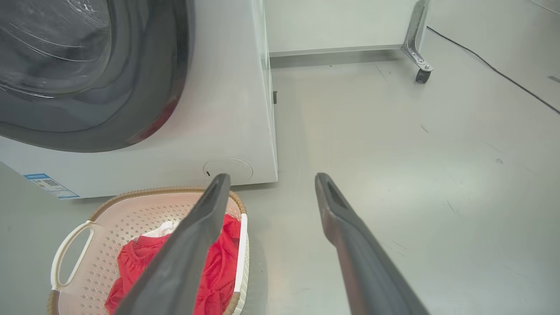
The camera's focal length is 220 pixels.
[INFO] straight-line distance point (x=57, y=112) to the basket near (x=131, y=214) (inches): 8
[INFO] farthest of point (x=218, y=69) and point (x=300, y=122): point (x=300, y=122)
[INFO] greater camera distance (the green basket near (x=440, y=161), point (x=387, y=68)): not in view
